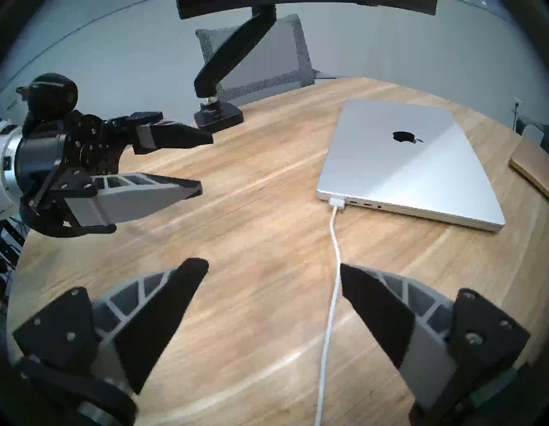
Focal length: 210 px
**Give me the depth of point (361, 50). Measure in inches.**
It's roughly 73.6 in from the lens.

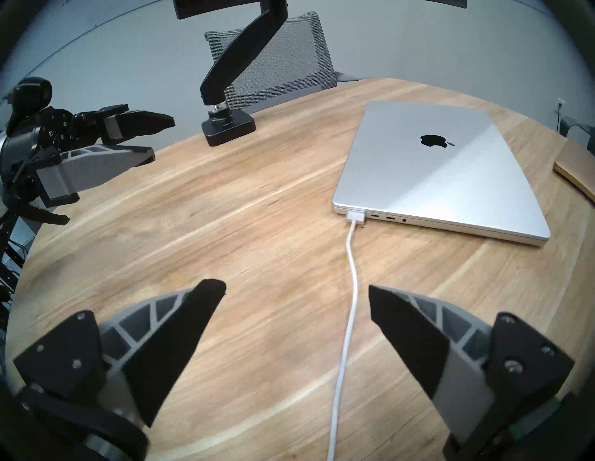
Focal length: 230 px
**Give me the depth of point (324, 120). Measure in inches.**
It's roughly 16.6 in from the lens.

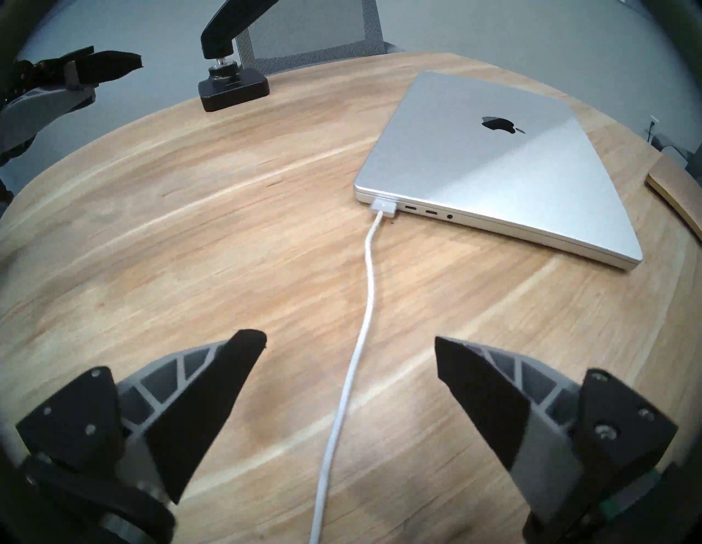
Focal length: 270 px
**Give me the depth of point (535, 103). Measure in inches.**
It's roughly 11.7 in from the lens.

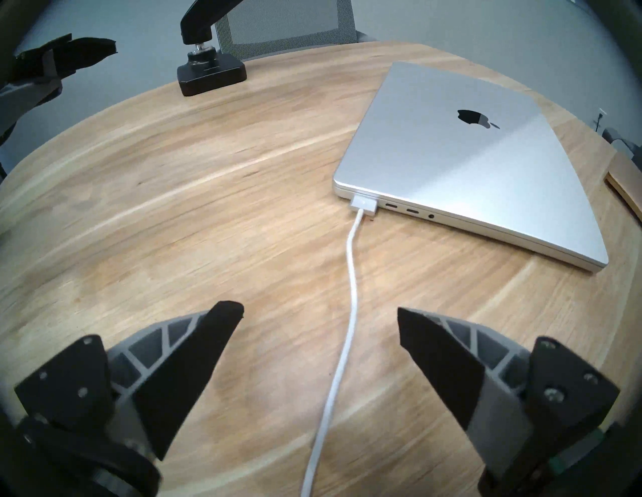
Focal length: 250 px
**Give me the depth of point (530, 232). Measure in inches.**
It's roughly 5.7 in from the lens.

